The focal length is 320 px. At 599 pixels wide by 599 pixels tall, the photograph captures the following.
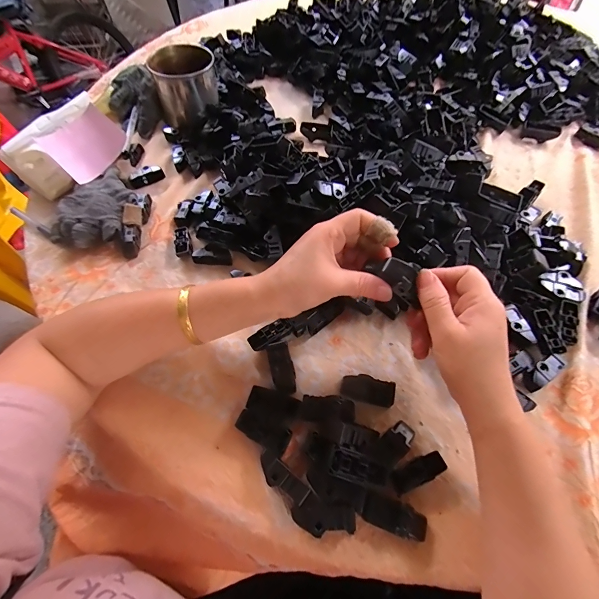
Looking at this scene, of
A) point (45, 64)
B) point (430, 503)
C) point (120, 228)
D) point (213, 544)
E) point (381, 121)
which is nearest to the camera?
point (430, 503)

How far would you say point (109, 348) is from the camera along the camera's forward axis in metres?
0.27

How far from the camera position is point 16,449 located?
0.696 feet

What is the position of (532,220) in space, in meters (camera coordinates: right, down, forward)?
(0.285, -0.097, 0.396)

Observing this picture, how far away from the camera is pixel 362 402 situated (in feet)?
1.02

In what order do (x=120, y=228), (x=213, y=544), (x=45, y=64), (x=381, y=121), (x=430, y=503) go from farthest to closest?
1. (x=45, y=64)
2. (x=381, y=121)
3. (x=120, y=228)
4. (x=213, y=544)
5. (x=430, y=503)

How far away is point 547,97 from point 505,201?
253 mm

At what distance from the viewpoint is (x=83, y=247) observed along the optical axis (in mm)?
401

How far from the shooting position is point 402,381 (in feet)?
1.06

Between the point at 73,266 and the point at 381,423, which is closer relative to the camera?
the point at 381,423

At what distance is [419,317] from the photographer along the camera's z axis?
27.0 cm

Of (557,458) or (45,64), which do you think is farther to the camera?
(45,64)

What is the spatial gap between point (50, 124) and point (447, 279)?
54.2 centimetres

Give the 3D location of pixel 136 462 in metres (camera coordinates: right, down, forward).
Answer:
(-0.149, 0.149, 0.295)

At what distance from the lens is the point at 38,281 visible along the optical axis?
1.268 ft

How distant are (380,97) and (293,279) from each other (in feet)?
1.30

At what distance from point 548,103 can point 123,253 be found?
0.65 metres

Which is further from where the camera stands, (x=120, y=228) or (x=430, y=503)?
(x=120, y=228)

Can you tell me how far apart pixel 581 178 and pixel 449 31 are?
1.165 ft

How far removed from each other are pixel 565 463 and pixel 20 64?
2368 millimetres

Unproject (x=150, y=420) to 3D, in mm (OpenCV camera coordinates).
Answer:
(-142, 116, 308)

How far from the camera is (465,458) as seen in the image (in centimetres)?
28.5

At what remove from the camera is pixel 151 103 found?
0.52 m
